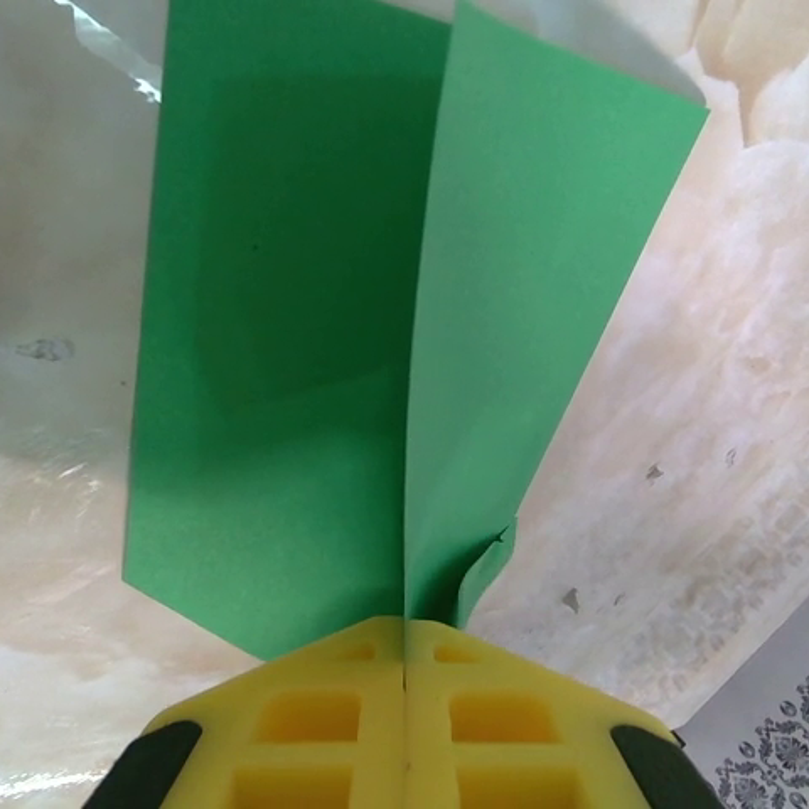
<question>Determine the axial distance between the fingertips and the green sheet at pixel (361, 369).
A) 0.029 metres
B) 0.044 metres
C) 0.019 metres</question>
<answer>A) 0.029 metres</answer>
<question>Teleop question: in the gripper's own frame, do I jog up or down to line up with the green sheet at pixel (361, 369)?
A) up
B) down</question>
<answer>A) up</answer>
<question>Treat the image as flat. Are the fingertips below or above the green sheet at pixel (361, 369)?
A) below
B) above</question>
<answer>A) below</answer>
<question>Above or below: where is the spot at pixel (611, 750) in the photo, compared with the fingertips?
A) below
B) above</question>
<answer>A) below</answer>
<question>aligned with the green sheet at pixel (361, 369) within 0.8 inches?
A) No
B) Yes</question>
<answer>A) No</answer>
